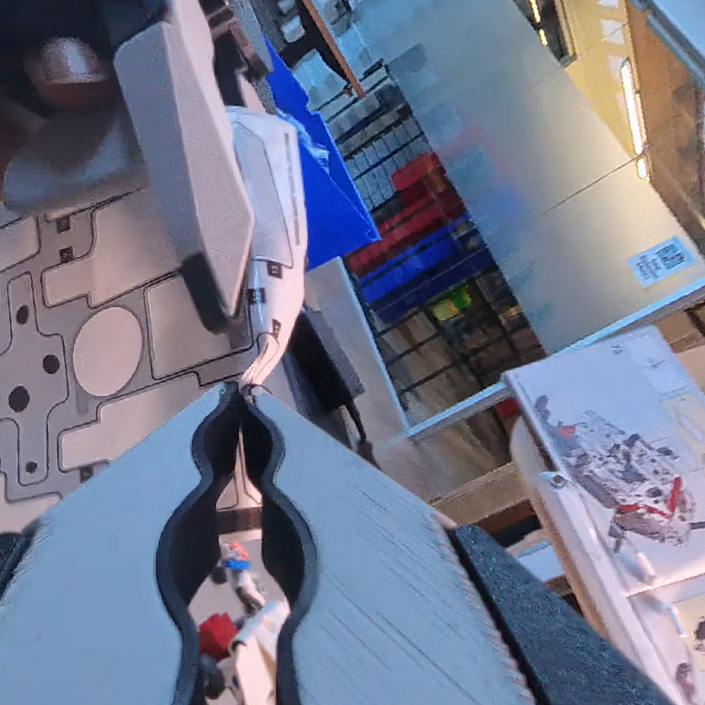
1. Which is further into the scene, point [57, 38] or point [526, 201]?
point [526, 201]
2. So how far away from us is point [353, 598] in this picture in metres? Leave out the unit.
0.083
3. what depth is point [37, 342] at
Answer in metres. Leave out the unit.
0.159
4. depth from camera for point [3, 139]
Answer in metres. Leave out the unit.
0.204
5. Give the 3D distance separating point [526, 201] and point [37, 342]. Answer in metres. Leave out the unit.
5.047
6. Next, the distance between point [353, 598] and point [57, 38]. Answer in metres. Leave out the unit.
0.159
